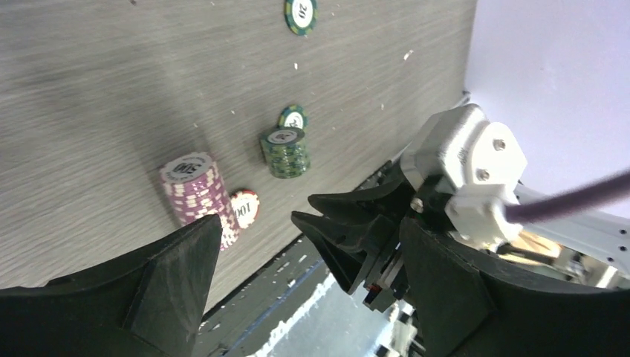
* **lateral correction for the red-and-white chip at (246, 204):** left by 0.061 m
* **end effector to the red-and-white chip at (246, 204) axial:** 0.093 m
